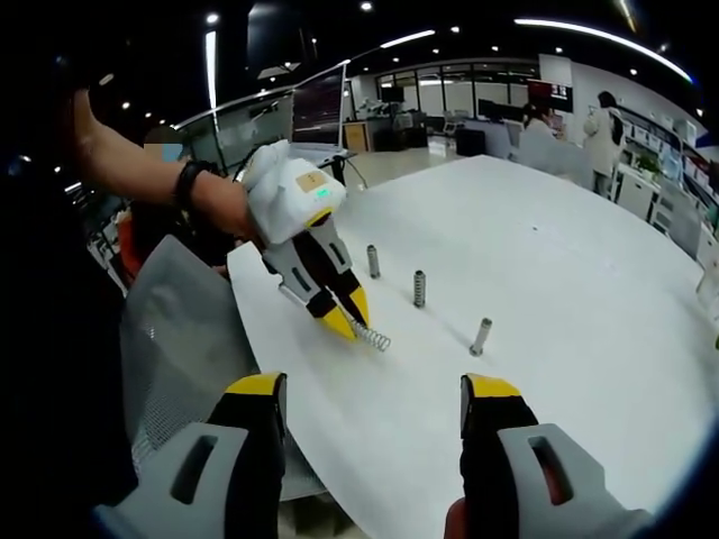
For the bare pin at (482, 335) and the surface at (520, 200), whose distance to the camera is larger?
The surface at (520, 200).

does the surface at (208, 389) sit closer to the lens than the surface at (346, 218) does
Yes.

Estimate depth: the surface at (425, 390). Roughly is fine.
Approximately 23 cm.

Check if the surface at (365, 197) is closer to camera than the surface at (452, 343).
No.

